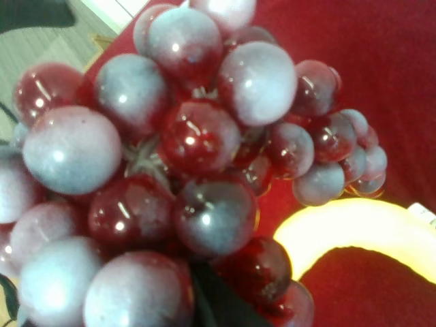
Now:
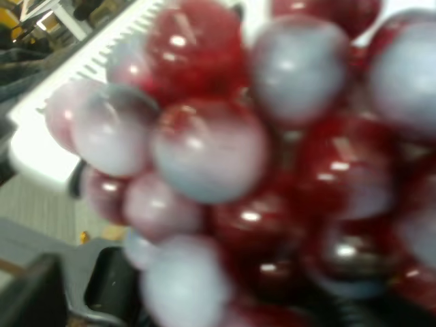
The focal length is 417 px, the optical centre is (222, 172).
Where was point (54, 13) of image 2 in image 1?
out of view
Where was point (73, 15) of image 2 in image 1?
out of view
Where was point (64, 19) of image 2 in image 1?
out of view
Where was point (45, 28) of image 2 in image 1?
out of view
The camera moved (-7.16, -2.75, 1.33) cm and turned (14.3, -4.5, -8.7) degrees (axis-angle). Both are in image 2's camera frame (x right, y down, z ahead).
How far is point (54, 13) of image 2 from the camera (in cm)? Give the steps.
In image 1: out of view, so can't triangulate
Depth by eye ≈ 39.4 cm
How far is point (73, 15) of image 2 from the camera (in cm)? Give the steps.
In image 1: out of view, so can't triangulate
Depth by eye ≈ 39.9 cm
